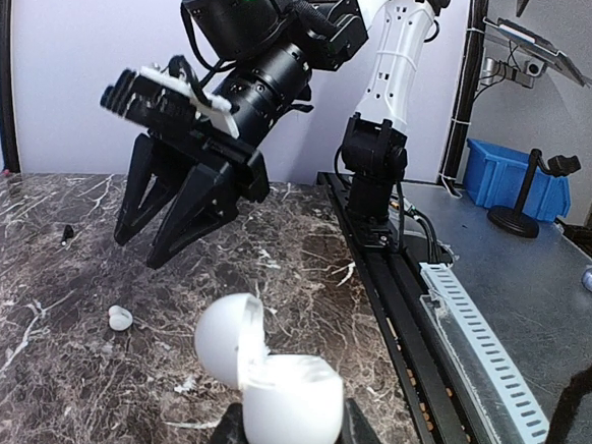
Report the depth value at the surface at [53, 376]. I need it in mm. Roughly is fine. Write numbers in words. two hundred ten millimetres
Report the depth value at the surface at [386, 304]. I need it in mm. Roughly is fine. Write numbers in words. three hundred fifty-four millimetres
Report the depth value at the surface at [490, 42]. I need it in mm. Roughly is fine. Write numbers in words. six hundred ninety-one millimetres
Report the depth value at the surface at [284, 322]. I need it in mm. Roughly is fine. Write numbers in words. three hundred fourteen millimetres
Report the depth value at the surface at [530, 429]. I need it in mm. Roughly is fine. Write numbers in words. two hundred six millimetres
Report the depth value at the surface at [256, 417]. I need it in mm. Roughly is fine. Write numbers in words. sixty-seven millimetres
